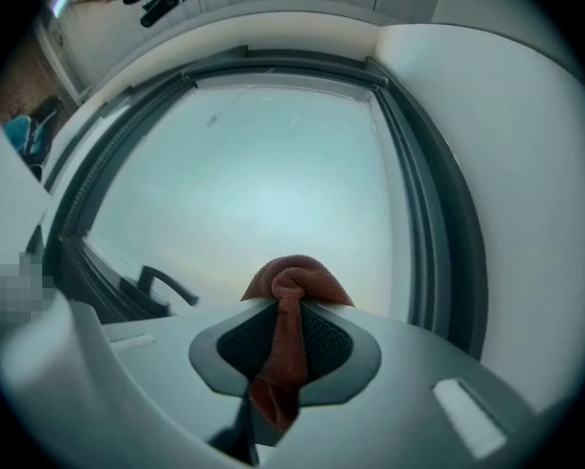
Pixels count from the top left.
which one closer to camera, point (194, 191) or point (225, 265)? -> point (225, 265)
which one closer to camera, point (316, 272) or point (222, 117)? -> point (316, 272)
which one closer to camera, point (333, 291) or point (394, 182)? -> point (333, 291)
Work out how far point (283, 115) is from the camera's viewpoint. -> 12.9 inches
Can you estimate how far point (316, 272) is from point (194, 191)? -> 10.9 inches
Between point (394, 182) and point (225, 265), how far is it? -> 13.2 inches
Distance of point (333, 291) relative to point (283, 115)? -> 17.1 inches
